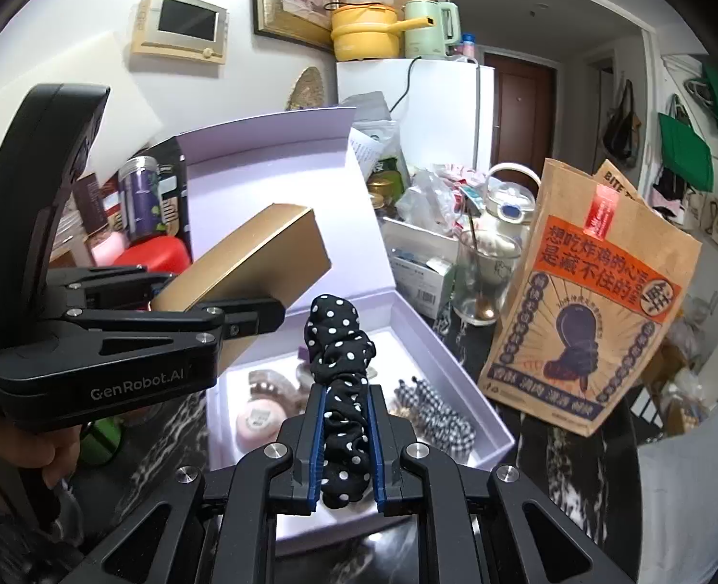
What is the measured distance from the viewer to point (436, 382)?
28.5 cm

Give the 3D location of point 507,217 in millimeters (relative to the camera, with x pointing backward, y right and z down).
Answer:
(-380, 215, -111)

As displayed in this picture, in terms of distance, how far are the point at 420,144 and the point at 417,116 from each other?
0.095 m

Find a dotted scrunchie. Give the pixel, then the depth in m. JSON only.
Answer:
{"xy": [340, 366], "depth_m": 0.115}

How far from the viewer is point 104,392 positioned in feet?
0.185

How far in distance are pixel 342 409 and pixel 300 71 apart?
1002mm

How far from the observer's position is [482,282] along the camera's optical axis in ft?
1.331

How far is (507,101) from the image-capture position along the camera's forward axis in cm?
266.7

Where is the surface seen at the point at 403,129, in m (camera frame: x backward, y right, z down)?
(-0.841, 0.146, -0.523)

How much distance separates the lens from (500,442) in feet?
0.643

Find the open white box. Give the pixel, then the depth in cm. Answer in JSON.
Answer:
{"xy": [449, 361], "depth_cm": 26.3}

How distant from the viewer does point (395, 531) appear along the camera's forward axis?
0.578ft

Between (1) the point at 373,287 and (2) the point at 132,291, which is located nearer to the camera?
(2) the point at 132,291

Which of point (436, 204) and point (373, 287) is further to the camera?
point (436, 204)

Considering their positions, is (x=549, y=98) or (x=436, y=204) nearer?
(x=436, y=204)

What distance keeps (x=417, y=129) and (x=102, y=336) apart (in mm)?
968

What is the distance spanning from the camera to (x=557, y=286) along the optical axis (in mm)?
198

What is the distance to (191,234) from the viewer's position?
30.0 cm

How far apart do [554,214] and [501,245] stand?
223 millimetres
